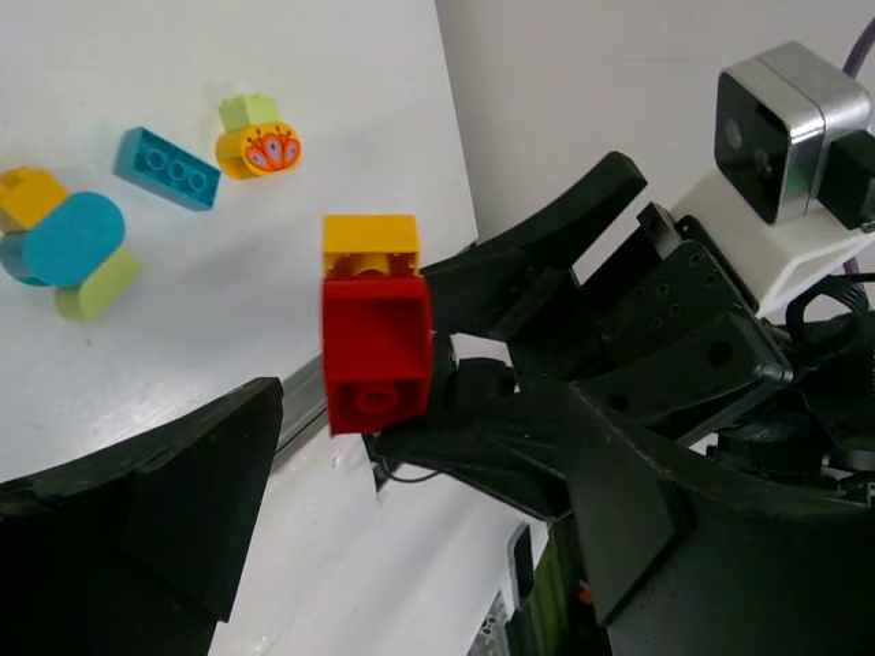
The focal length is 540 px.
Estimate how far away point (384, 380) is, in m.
0.162
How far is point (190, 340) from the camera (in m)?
0.408
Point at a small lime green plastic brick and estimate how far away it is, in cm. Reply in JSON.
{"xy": [248, 110], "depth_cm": 40.7}
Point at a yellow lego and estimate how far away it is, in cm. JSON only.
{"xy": [32, 192], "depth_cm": 29.0}
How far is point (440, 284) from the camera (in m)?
0.223
